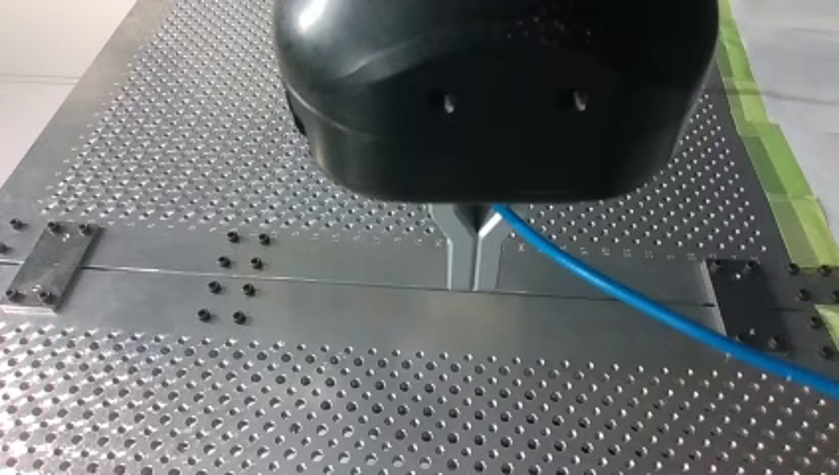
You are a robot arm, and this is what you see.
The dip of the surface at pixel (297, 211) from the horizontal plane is 0°.
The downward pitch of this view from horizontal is 49°.
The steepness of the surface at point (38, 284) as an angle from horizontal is 4°.
